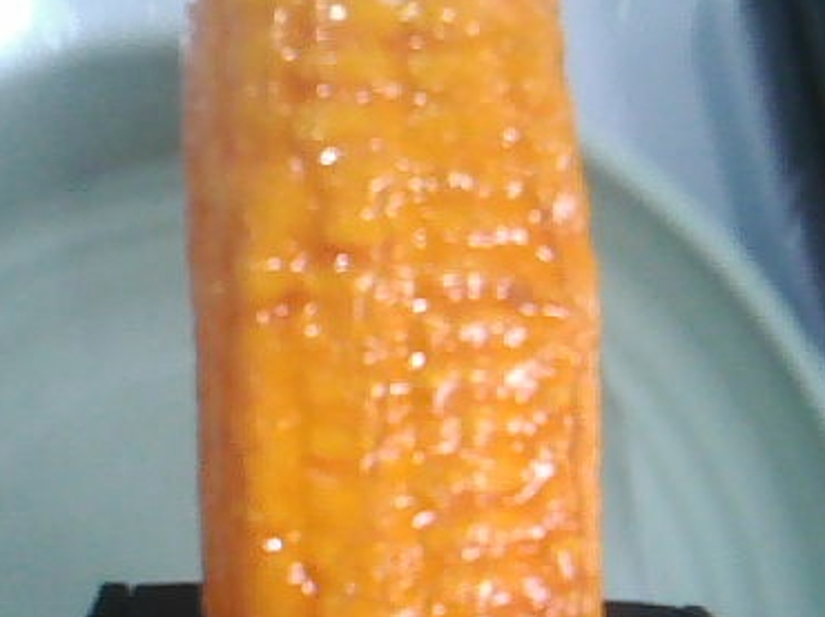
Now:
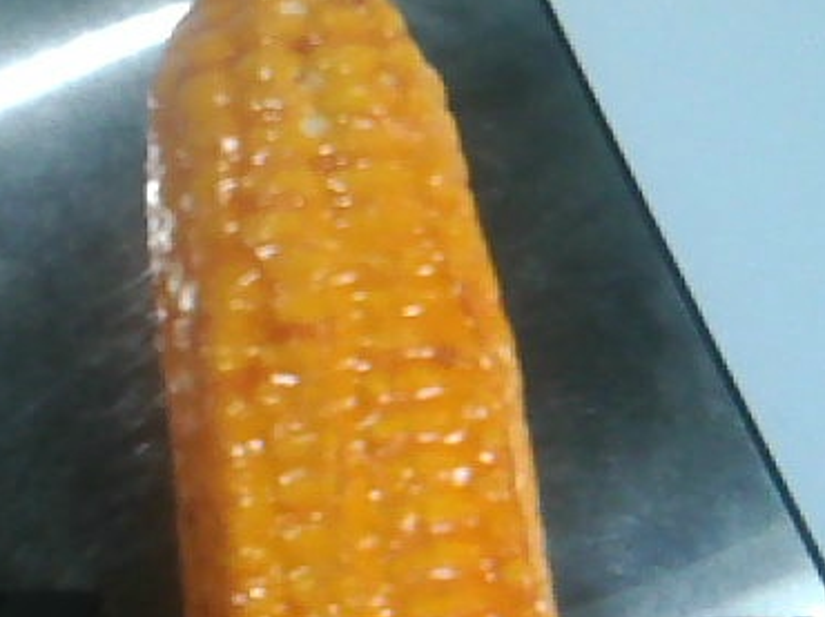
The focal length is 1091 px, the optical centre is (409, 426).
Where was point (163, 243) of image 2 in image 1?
moved
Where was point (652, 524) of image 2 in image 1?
out of view
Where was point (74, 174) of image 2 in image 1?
out of view
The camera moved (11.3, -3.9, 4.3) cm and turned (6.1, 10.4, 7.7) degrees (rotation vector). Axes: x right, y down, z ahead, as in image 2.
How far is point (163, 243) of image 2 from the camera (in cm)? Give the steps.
In image 1: it moved, so can't triangulate
Depth ≈ 11.2 cm
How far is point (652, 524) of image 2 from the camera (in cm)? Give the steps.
In image 1: out of view, so can't triangulate
Depth ≈ 15.2 cm
